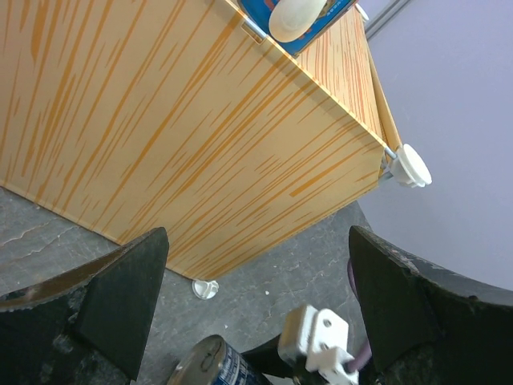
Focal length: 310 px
Distance from the claw tips to the blue-labelled can at pixel (210, 362) is estimated at 20 cm.
